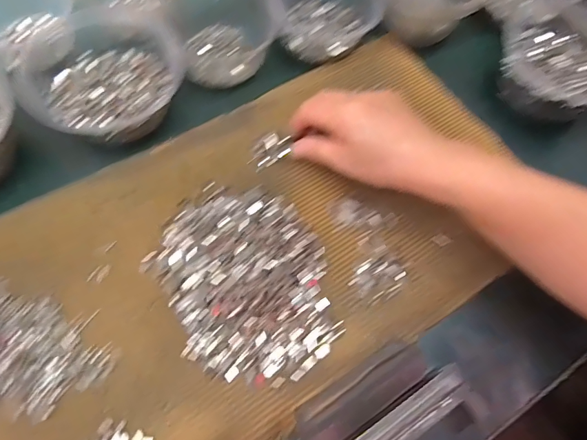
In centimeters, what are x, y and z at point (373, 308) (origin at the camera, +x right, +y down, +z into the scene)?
(6.3, 7.0, 33.3)

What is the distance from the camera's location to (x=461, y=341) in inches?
13.74

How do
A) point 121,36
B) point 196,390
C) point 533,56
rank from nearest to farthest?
point 196,390 < point 121,36 < point 533,56

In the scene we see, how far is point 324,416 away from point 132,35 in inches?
15.49

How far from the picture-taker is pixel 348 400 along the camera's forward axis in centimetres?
30.3

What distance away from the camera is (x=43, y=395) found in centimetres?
28.0

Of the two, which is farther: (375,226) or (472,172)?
(375,226)

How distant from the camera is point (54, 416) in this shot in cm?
27.8

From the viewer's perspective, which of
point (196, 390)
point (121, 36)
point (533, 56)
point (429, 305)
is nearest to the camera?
point (196, 390)

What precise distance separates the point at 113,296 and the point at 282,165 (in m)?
0.185

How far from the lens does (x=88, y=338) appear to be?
0.301 metres

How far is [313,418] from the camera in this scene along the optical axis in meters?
0.296

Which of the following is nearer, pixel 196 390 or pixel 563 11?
pixel 196 390

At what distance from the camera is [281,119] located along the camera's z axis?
1.304 ft

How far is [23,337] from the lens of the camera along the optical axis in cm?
29.1

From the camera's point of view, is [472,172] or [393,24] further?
[393,24]

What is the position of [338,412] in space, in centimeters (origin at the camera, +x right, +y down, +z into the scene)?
(3.2, 13.7, 30.0)

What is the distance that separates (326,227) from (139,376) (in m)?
0.190

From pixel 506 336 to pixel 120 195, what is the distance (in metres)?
0.347

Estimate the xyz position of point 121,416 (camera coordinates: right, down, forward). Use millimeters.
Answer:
(-119, 135, 281)

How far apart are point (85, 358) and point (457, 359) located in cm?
29.0

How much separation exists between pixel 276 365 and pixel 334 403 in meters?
0.049

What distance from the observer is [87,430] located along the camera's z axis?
0.903 feet
